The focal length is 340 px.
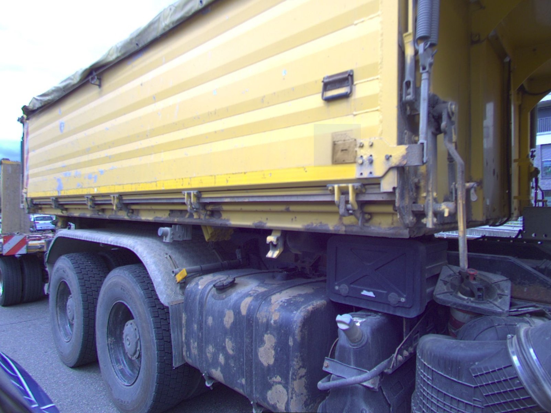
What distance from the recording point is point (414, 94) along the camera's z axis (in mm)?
1058

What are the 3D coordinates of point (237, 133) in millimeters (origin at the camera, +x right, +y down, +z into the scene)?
(-207, -387, 1866)

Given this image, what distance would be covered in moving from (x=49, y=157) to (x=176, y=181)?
1.98 metres

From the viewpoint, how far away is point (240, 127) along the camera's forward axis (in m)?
1.88

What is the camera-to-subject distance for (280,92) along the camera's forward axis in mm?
1467

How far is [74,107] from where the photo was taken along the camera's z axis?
307 cm

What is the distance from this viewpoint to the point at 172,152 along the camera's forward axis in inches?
67.0

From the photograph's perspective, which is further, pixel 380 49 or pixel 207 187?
pixel 207 187

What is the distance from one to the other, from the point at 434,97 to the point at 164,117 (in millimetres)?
1253

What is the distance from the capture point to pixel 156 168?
1.89 meters

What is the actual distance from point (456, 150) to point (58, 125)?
348 cm

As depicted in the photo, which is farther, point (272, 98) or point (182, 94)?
point (272, 98)

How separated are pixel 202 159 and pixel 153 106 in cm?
36

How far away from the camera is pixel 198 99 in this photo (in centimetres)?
163

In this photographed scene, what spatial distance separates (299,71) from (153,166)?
3.54ft

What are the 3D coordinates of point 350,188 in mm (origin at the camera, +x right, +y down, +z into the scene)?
(290, -67, 1313)

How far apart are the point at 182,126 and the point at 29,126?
11.6 ft

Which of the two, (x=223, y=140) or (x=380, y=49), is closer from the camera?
(x=380, y=49)

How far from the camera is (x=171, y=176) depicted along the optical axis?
83.6 inches

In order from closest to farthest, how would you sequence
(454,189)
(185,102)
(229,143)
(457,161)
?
1. (454,189)
2. (457,161)
3. (185,102)
4. (229,143)

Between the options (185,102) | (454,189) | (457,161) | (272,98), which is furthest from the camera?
(272,98)

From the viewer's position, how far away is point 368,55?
46.4 inches

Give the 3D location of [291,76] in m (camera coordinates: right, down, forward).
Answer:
(0.07, -0.51, 1.38)
